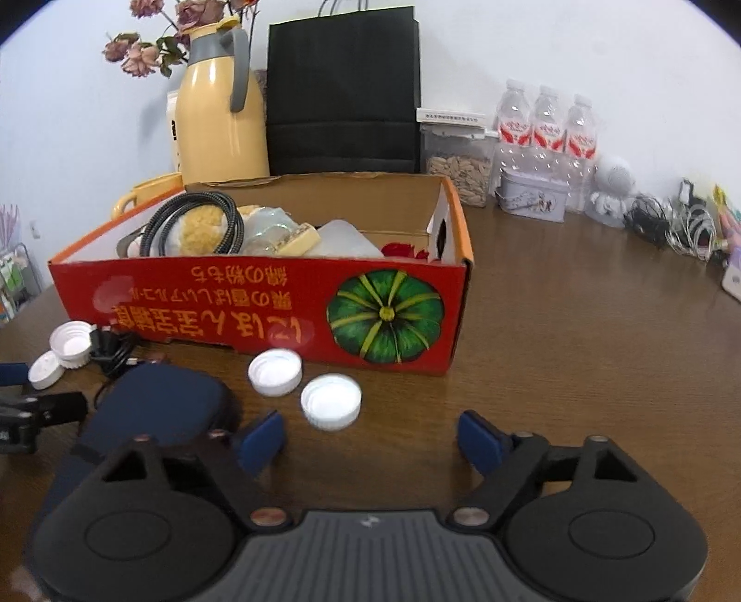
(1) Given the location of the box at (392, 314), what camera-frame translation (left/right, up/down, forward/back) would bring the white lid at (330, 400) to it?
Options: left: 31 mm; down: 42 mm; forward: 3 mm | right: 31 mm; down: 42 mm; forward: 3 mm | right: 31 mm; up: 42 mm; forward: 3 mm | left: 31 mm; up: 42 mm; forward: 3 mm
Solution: right: 31 mm; up: 42 mm; forward: 3 mm
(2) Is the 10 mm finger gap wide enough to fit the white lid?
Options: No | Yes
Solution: No
